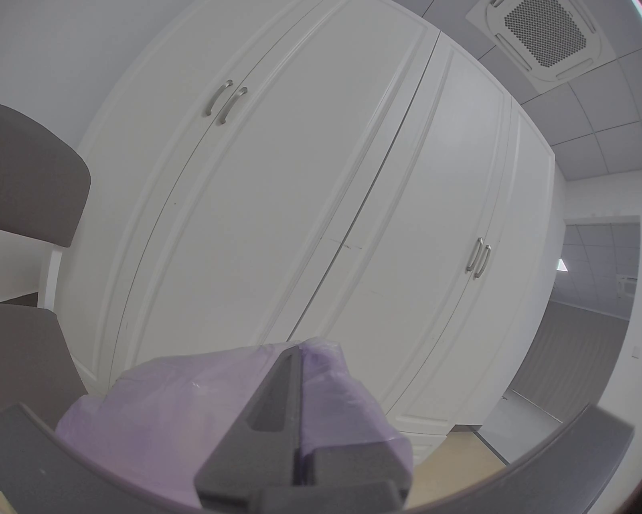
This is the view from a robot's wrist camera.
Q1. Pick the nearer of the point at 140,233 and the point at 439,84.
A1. The point at 140,233.

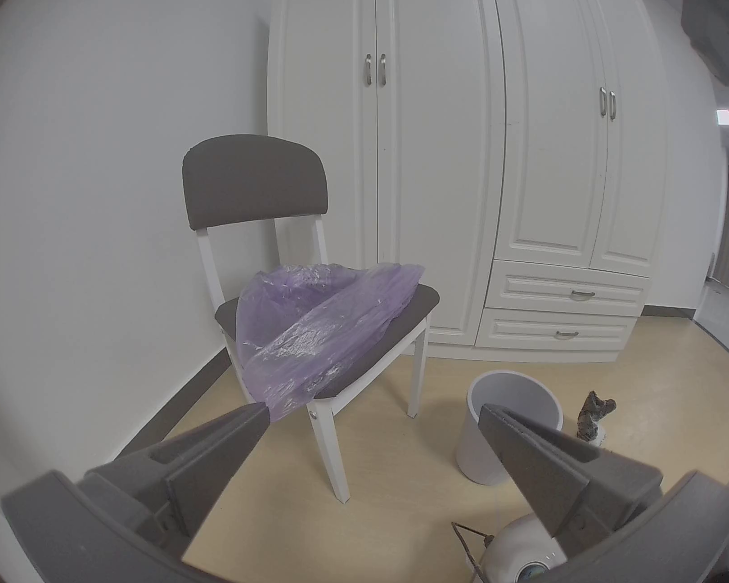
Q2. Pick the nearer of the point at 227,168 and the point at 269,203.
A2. The point at 227,168.

